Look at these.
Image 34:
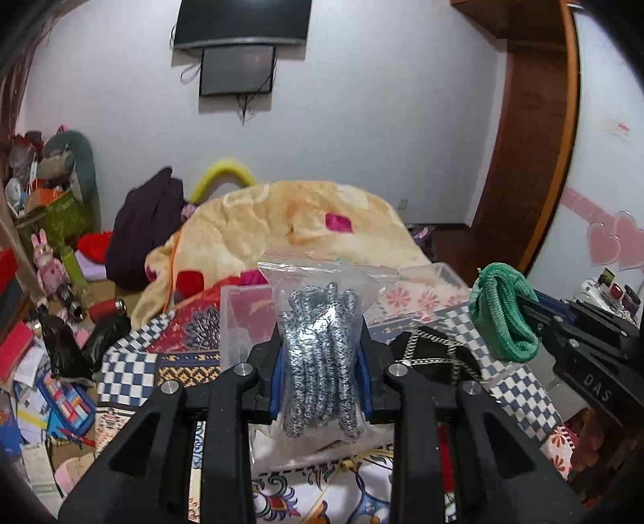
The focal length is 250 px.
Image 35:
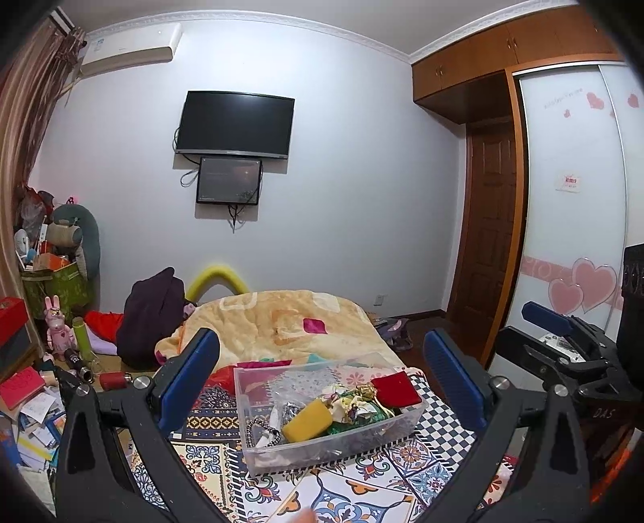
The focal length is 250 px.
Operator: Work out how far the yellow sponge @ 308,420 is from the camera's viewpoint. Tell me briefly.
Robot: Estimated at 9.9 inches.
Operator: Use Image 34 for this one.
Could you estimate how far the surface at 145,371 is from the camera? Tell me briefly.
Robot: Close to 8.0 inches.
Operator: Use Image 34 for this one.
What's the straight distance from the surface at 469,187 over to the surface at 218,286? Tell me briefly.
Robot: Approximately 90.2 inches.
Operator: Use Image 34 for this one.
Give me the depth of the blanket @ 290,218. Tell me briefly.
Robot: It's about 27.8 inches away.
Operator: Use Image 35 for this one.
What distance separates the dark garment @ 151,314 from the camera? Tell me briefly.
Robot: Looks like 28.2 inches.
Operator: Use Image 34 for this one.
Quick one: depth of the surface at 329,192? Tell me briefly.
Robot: Its depth is about 30.7 inches.
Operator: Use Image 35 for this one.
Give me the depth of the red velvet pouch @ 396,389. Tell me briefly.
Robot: Roughly 12.7 inches from the viewpoint.
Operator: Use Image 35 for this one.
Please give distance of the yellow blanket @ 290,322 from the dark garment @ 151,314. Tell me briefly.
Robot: Best guess: 20.4 inches.
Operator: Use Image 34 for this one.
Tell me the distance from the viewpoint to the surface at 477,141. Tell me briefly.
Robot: Approximately 66.0 inches.
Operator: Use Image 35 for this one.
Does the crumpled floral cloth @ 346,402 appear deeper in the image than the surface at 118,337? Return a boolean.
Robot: False
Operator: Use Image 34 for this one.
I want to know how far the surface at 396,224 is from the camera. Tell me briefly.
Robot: Roughly 31.8 inches.
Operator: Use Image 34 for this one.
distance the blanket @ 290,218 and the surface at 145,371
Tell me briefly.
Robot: I'd say 22.4 inches.
